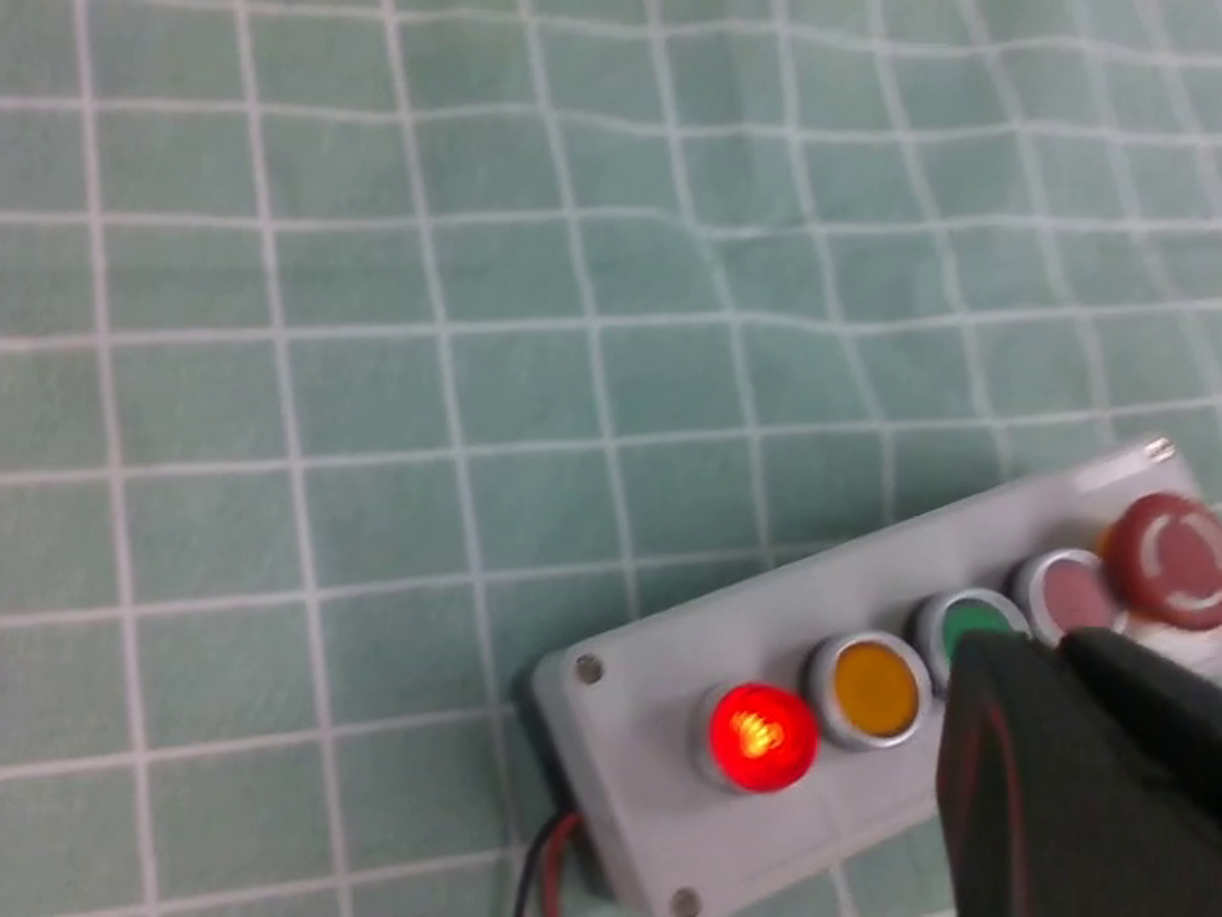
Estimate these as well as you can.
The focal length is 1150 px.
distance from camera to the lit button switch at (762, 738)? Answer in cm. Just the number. 25.9
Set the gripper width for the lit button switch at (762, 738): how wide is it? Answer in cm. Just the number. 2.5
